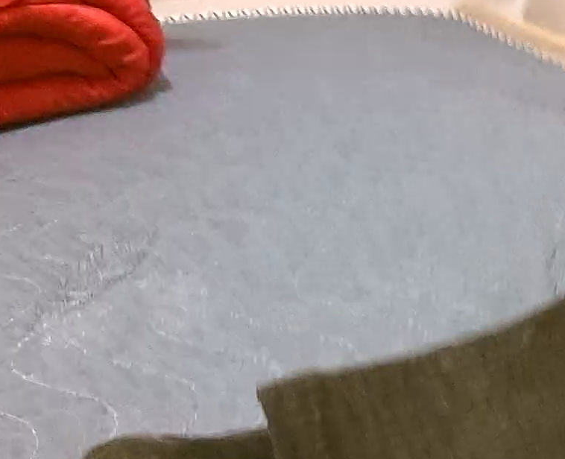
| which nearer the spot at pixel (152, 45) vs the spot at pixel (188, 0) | the spot at pixel (152, 45) |
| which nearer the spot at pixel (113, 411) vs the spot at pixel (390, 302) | the spot at pixel (113, 411) |
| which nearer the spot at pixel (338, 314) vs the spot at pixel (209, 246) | the spot at pixel (338, 314) |
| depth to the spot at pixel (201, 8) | 136.5 cm |
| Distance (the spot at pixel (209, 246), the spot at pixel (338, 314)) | 13.5 cm |
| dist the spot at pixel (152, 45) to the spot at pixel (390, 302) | 59.2 cm |
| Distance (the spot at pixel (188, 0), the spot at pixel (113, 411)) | 126.0 cm |
